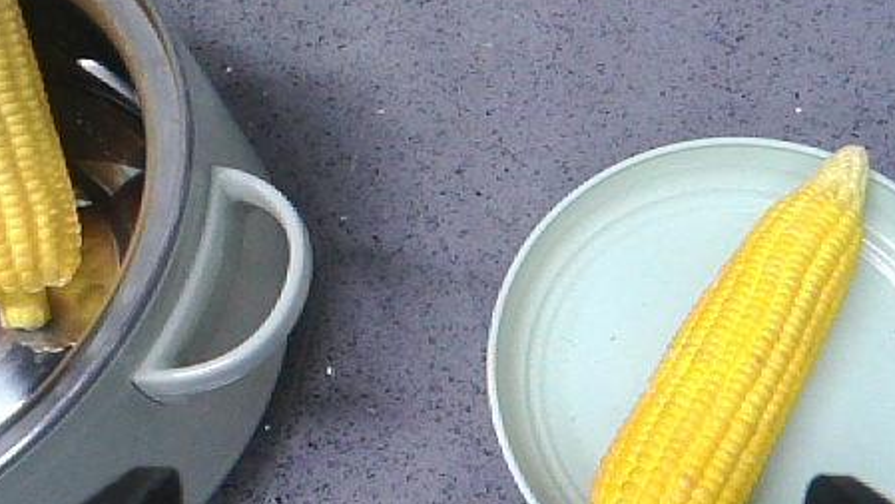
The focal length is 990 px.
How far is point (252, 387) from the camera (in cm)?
35.6
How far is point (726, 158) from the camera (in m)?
0.417
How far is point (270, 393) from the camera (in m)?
0.372
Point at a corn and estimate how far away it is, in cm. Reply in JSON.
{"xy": [682, 467], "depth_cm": 33.8}
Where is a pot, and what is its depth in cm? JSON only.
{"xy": [160, 377], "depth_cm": 28.3}
